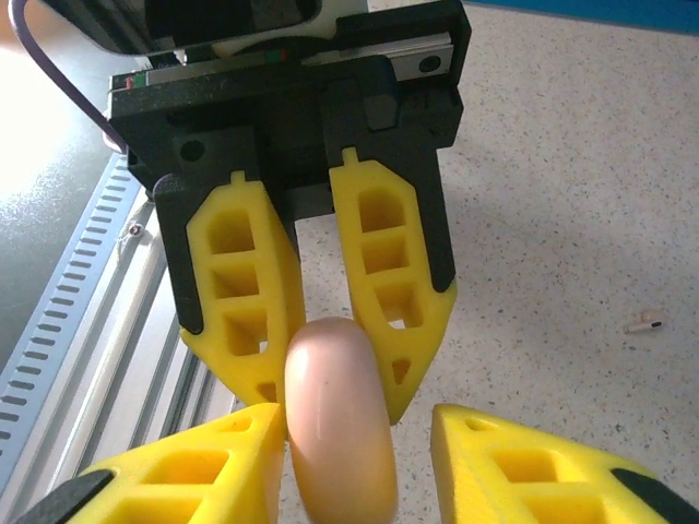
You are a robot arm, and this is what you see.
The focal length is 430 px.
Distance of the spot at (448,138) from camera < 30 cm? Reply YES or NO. YES
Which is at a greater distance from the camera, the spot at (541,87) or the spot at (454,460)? the spot at (541,87)
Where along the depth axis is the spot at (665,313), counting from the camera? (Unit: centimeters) 34.7 cm
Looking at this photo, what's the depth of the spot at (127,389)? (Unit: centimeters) 31.0 cm
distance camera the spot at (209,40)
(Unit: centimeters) 8.2 cm
